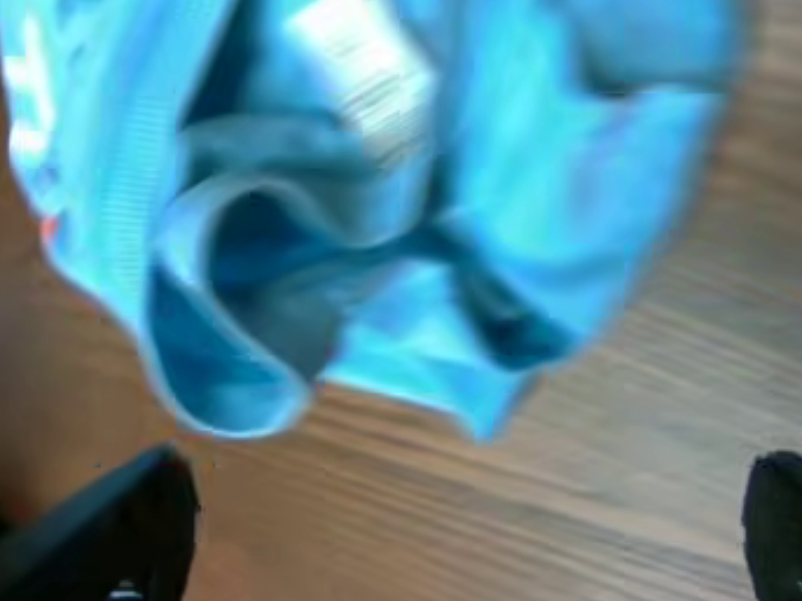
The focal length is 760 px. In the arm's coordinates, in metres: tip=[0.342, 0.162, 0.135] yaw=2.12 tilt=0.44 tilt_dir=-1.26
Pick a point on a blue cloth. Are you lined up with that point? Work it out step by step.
Blue cloth: at (368, 36)
Spot straight below the gripper: (660, 216)
Offset right in the picture ≈ -0.065 m
Offset up in the picture ≈ 0.045 m
Picture right, in the arm's axes = (cos(yaw), sin(yaw)) = (cos(2.12), sin(2.12)) = (-0.522, 0.853)
Picture up, in the arm's axes = (-sin(yaw), cos(yaw)) = (-0.853, -0.522)
Move = offset right × picture right + offset up × picture up = -0.065 × (-0.522, 0.853) + 0.045 × (-0.853, -0.522) = (-0.004, -0.079) m
Goal = tip + move = (0.342, 0.162) + (-0.004, -0.079) = (0.338, 0.083) m
Distance to move = √((-0.004)² + (-0.079)²) = 0.079 m
Lined up (within 0.02 m)? 0.079 ≥ 0.02, so no
